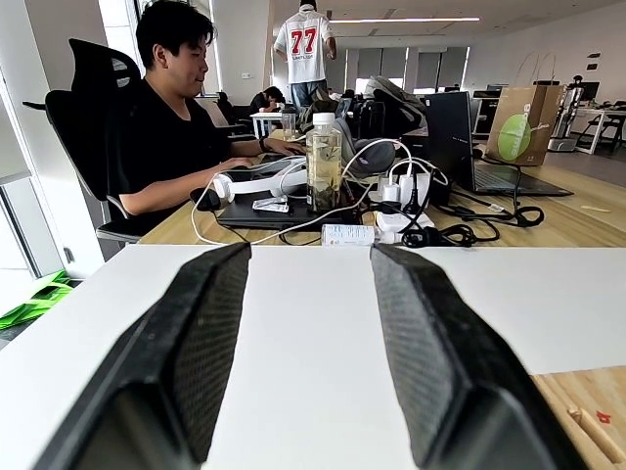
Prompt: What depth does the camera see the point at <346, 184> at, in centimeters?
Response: Roughly 65.1cm from the viewpoint.

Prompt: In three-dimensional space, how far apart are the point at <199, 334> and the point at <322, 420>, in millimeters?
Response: 211mm

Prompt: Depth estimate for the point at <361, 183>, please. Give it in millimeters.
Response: The camera is 669mm from the point at <361, 183>.

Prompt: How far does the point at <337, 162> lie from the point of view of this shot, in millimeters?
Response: Its depth is about 550mm.

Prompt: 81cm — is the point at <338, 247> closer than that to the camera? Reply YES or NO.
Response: YES.

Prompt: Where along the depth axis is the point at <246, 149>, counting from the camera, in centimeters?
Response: Maybe 126.7cm.

